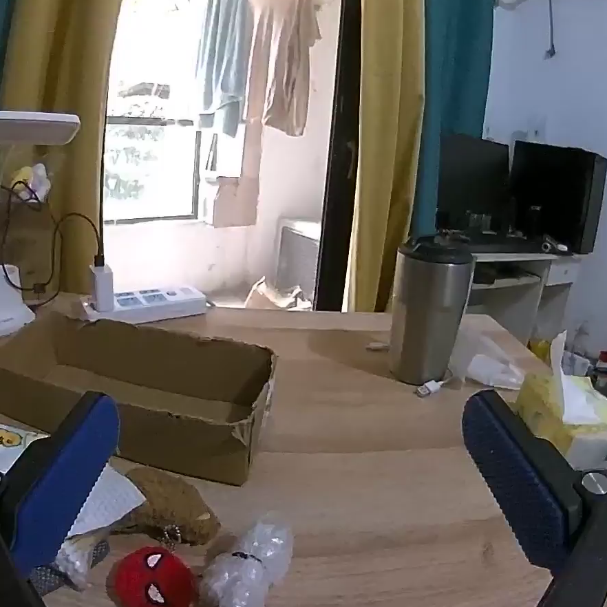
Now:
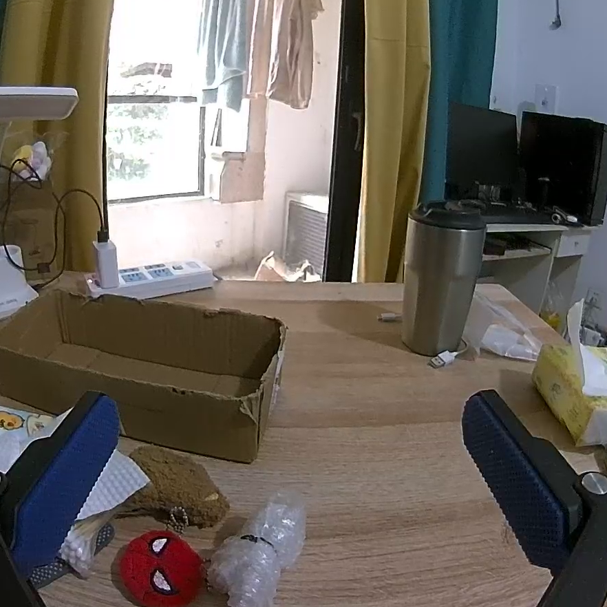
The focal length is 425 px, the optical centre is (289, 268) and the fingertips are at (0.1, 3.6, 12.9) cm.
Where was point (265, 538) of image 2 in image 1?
[255, 555]
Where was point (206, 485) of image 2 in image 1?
[198, 505]
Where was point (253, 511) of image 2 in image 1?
[243, 530]
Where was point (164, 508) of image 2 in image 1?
[158, 526]
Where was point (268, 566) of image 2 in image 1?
[257, 581]
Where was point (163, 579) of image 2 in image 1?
[157, 592]
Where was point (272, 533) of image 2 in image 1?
[261, 550]
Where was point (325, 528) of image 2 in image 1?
[310, 548]
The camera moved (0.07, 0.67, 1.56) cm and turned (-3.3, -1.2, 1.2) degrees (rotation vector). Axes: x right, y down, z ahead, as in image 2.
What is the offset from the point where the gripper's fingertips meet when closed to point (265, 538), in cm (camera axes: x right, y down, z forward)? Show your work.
Same point in image 1: (255, 555)
Lens distortion: too large to triangulate
Depth by eye ~ 19.4 cm
Right of the camera ~ -1.3 cm
Down from the camera ~ 14.4 cm
Offset = (right, down, depth) - fingertips = (-1.3, 14.4, 19.4) - (0.1, 3.6, 12.9) = (-1.4, 10.8, 6.5) cm
Would closing now pinch that exact spot? no
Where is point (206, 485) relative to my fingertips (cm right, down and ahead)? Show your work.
Same point in image 1: (198, 505)
Lens distortion: too large to triangulate
Depth by eye ~ 24.8 cm
Right of the camera ~ -5.5 cm
Down from the camera ~ 14.1 cm
Offset = (right, down, depth) - fingertips = (-5.5, 14.1, 24.8) - (0.1, 3.6, 12.9) = (-5.6, 10.5, 11.9) cm
Would closing now pinch that exact spot? no
